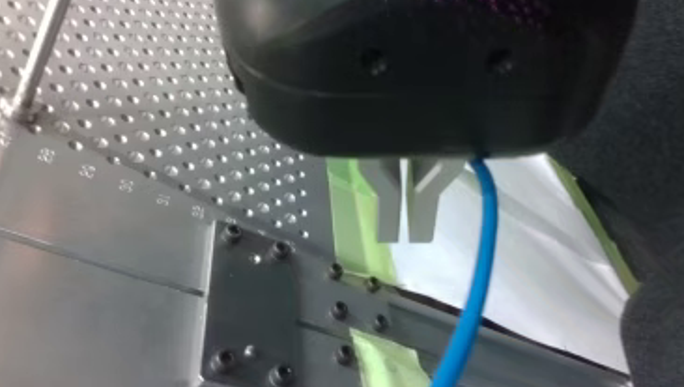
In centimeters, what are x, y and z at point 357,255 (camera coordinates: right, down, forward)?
(1.1, 4.2, 38.5)

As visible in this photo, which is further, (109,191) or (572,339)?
(572,339)

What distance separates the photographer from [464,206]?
21.51 inches

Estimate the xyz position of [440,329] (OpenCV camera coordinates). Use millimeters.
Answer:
(69, 96, 394)

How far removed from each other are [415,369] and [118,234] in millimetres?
184

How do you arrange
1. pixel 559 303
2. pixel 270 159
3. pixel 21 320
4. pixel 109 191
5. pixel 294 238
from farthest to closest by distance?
1. pixel 559 303
2. pixel 270 159
3. pixel 294 238
4. pixel 109 191
5. pixel 21 320

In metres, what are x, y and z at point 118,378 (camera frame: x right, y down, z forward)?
(-0.091, 0.075, 0.235)

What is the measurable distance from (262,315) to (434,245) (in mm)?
199

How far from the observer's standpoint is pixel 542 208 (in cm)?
66.9

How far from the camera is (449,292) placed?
42.2 centimetres

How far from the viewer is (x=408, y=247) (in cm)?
43.1

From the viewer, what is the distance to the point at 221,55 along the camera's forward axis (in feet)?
1.506

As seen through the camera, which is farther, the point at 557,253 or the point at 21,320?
the point at 557,253

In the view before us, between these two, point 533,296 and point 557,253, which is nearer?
point 533,296

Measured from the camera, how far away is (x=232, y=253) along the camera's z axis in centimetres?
31.3

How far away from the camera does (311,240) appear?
0.367 m

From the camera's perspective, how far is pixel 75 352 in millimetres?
232

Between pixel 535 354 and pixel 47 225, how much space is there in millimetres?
360

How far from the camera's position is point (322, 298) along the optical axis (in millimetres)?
335

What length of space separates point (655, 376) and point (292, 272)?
1.231ft

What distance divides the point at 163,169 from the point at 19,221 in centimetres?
8.9

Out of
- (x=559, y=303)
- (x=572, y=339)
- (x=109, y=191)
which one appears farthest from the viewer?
(x=559, y=303)

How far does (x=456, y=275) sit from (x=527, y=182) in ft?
1.040
